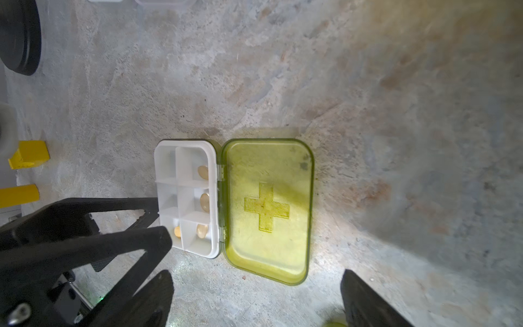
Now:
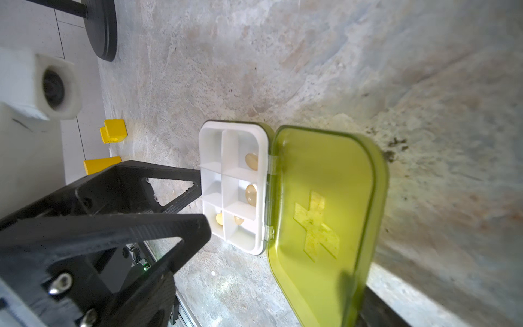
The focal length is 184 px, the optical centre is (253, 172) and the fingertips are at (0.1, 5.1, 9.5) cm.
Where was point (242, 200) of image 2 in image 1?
[198, 208]
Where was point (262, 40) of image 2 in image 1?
[210, 79]
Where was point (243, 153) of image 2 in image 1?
[196, 166]
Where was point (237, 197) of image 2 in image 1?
[193, 207]
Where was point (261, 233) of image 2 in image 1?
[216, 235]
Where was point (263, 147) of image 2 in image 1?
[212, 159]
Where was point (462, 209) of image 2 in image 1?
[347, 196]
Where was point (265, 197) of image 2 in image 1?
[217, 201]
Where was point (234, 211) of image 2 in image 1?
[192, 219]
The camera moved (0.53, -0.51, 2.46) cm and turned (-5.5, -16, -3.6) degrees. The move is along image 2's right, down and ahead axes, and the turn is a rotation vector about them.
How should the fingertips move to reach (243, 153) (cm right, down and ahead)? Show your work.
Same point in image 1: (196, 166)
Lens distortion: small
Corrected for the turn = (196, 166) rotated by (5.5, 16, 3.6) degrees = (250, 147)
Disparity in x = 250 - 243 = 7 px, too small to triangulate
Depth ≈ 14.6 cm
Right of the camera = (x - centre x) × depth / focal length = (243 - 253) × 14.6 / 184 = -0.8 cm
Down from the camera = (y - centre y) × depth / focal length = (153 - 172) × 14.6 / 184 = -1.5 cm
From the fingertips = (right, down, depth) - fingertips = (-0.8, -1.5, 14.6) - (0.1, 5.1, 9.5) = (-0.9, -6.6, 5.1) cm
Would closing now pinch that exact spot? no
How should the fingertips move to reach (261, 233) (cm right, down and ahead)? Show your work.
Same point in image 1: (216, 235)
Lens distortion: small, but non-square pixels can throw off triangulation
Depth ≈ 14.4 cm
Right of the camera ≈ 0.7 cm
Down from the camera ≈ 4.4 cm
From the fingertips = (right, down, depth) - fingertips = (0.7, 4.4, 14.4) - (0.1, 5.1, 9.5) = (0.6, -0.7, 4.9) cm
Would closing now pinch that exact spot? no
